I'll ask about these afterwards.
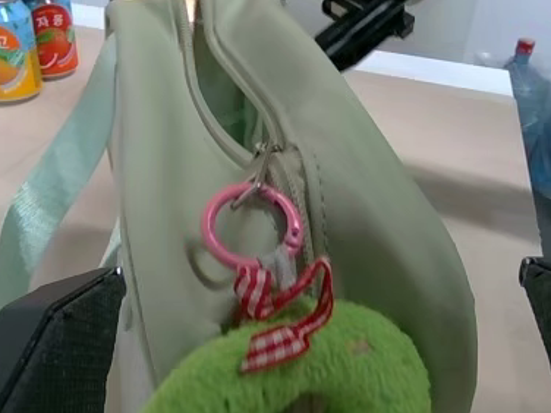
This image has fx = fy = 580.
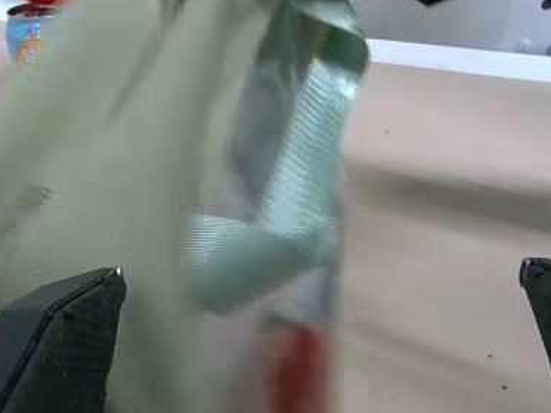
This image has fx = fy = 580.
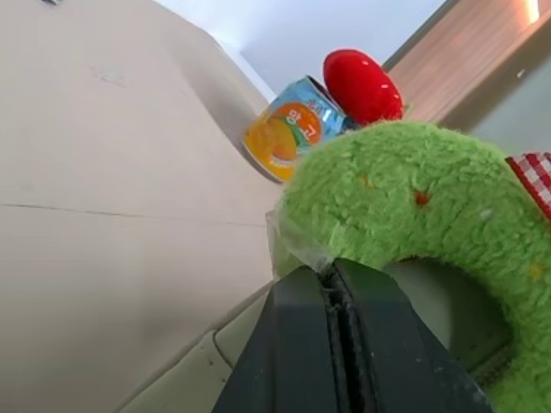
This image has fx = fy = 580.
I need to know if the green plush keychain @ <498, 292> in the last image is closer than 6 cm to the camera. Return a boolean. False
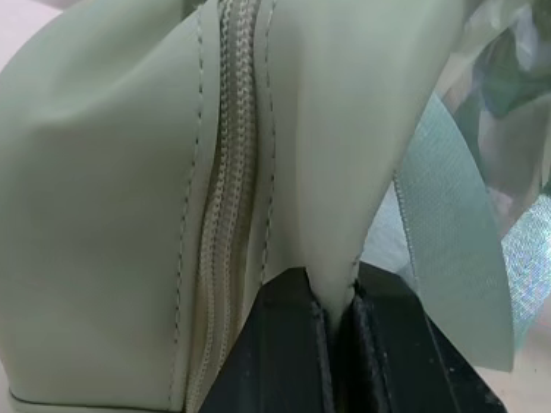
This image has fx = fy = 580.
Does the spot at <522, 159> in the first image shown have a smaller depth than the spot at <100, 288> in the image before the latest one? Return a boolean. False
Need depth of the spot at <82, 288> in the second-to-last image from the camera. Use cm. 22.6 cm
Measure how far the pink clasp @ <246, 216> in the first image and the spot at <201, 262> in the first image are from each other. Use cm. 1.6 cm
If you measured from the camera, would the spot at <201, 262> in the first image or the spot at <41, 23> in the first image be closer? The spot at <201, 262> in the first image
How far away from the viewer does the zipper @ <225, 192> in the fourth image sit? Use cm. 10.2 cm
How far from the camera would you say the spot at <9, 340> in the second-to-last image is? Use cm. 18.0 cm
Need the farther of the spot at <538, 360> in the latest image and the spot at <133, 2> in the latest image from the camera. The spot at <538, 360> in the latest image
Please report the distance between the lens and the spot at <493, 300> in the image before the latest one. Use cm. 10.8 cm
